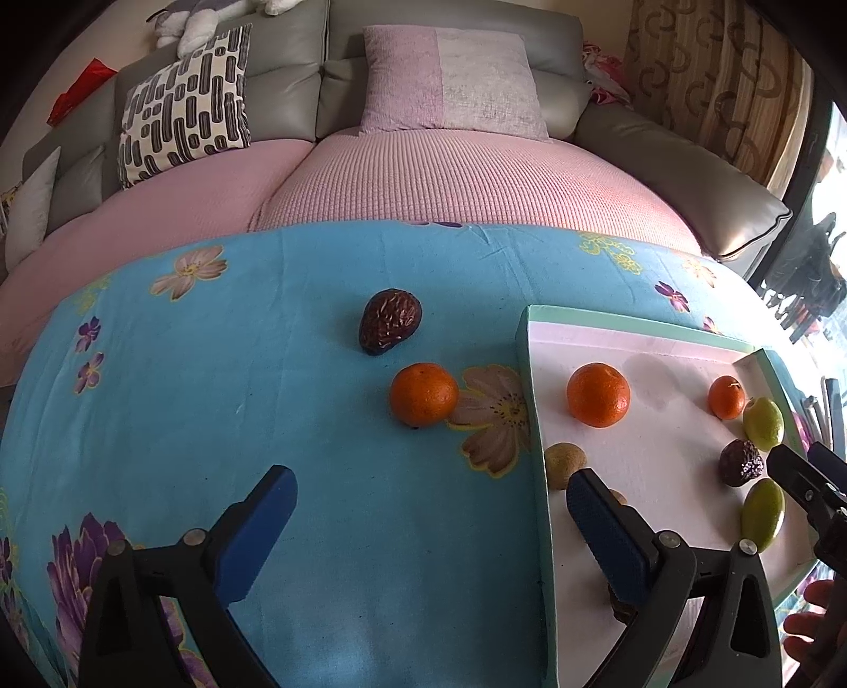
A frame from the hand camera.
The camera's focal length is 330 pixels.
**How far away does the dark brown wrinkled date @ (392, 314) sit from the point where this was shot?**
approximately 191 millimetres

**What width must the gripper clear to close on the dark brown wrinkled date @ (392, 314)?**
approximately 42 millimetres

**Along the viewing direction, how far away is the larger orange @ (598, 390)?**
approximately 157 millimetres

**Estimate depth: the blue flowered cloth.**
approximately 186 millimetres

